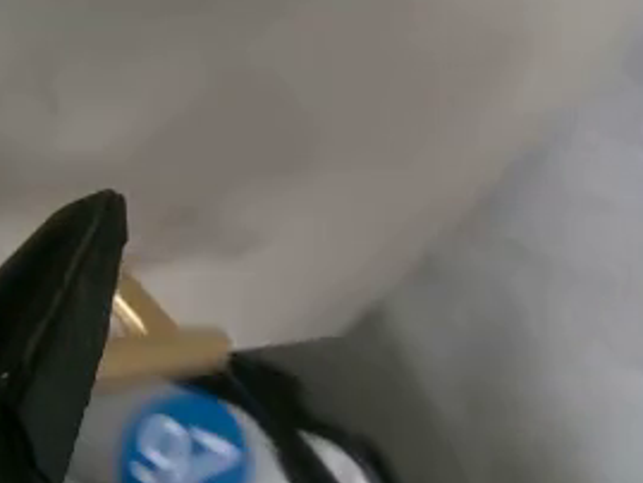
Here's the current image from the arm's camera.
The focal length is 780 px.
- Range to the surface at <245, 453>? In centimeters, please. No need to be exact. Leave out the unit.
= 56
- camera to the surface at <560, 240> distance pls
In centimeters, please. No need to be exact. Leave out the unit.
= 77
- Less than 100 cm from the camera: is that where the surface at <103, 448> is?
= yes
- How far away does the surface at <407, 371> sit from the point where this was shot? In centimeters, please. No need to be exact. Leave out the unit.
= 79
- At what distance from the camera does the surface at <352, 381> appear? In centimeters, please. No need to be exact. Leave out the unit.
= 80
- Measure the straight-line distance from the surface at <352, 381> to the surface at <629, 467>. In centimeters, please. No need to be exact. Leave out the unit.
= 28
